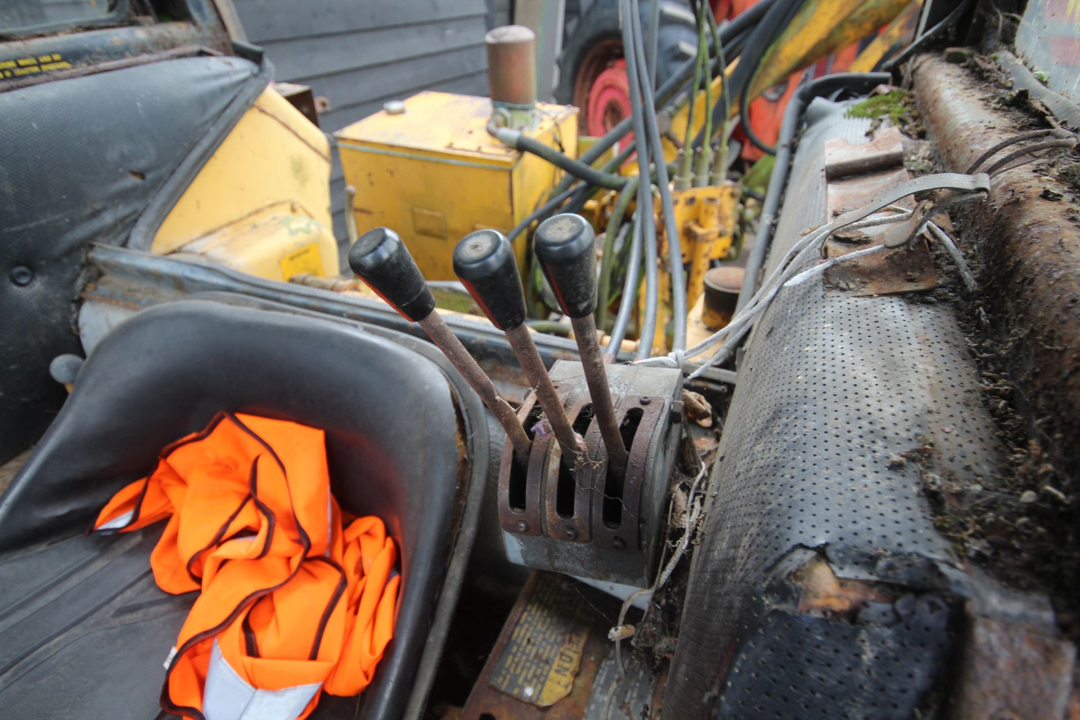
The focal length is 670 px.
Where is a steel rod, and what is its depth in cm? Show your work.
Position in the image: (598, 387)
Edge pixels: (580, 318), (619, 466)
Span in pixels = sqrt((619 - 580)^2 + (466 - 318)^2) = 153 px
Real span: about 11.3 cm
Distance = focal length * real span / span in pixels = 670 * 11.3 / 153 = 49.5 cm
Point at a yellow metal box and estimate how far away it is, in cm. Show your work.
Position in the image: (448, 174)
Edge pixels: (347, 183), (576, 154)
Span in pixels = sqrt((576 - 347)^2 + (183 - 154)^2) = 231 px
Real span: about 47.3 cm
Distance = focal length * real span / span in pixels = 670 * 47.3 / 231 = 137.2 cm
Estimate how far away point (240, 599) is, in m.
0.715
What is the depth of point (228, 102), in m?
1.150
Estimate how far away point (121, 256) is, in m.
1.019
